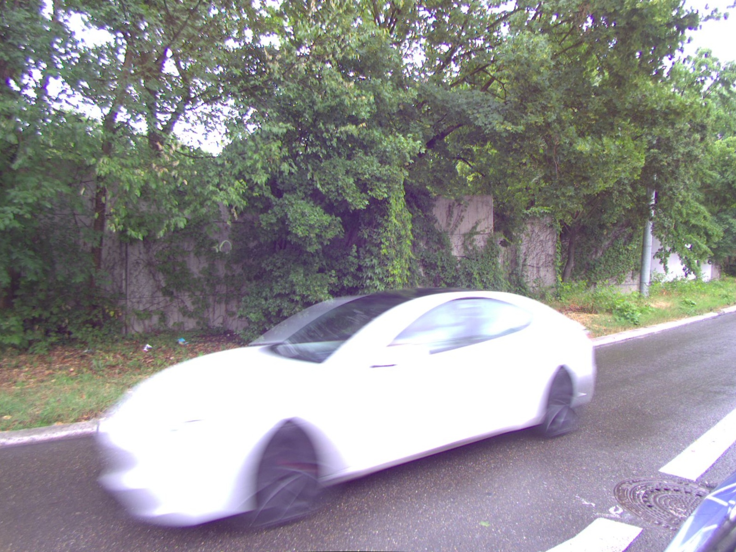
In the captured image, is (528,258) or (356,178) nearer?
(356,178)

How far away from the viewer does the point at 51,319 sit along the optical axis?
7323 mm

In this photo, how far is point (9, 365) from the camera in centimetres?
609

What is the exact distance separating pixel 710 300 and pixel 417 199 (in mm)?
14885

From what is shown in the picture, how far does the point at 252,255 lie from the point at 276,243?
3.21 feet

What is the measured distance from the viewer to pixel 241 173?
266 inches

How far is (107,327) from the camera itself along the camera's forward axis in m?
8.00

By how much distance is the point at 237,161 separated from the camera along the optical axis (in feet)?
19.7

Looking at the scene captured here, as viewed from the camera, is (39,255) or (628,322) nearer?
(39,255)

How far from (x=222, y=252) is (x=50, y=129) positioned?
17.2ft

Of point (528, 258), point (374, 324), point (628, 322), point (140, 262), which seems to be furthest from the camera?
point (528, 258)

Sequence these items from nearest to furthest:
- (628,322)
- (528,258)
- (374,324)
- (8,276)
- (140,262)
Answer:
(374,324) → (8,276) → (140,262) → (628,322) → (528,258)

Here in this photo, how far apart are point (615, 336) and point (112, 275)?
1040 cm

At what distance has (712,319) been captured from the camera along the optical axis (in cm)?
1431

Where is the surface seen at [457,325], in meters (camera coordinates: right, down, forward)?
(0.85, 0.46, 4.39)

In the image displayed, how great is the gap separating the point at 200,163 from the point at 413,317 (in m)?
4.31

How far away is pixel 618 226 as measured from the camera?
1766cm

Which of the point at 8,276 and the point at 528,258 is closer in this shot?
the point at 8,276

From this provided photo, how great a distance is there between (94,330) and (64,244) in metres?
1.60

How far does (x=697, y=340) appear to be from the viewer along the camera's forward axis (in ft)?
33.8

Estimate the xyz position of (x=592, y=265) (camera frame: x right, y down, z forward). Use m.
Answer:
(9.30, -0.43, 19.24)

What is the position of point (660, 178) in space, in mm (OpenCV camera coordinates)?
(10240, -3305, 16276)

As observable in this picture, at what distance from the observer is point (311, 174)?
676cm
